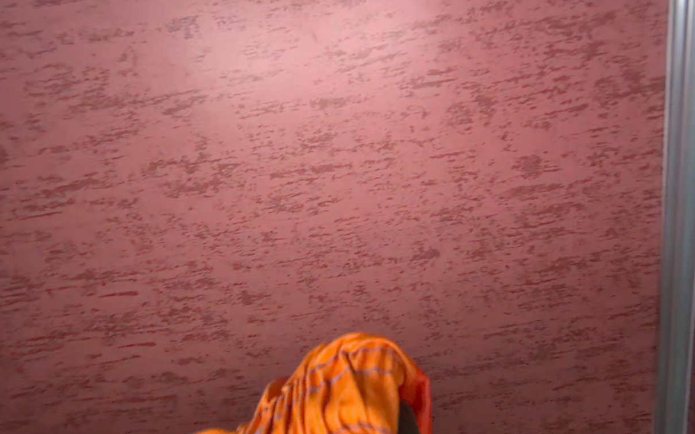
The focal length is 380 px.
[request] What's the depth of the spot at column 549, row 201 in this frame in cm?
[reply] 52.7 cm
[request] Straight-line distance, the spot at column 626, row 400 to the spot at column 63, row 116 in cm?
[reply] 95.1 cm
[request] Check: the spot at column 126, row 120 nearer than 100 cm to camera? True or false?
[reply] true
[request] So how far away from us is the spot at column 63, row 116 in this picture in cm?
[reply] 55.3 cm
[request] Please report the distance between the lens and the spot at column 457, row 151. (Unit: cm)
[reply] 51.6 cm
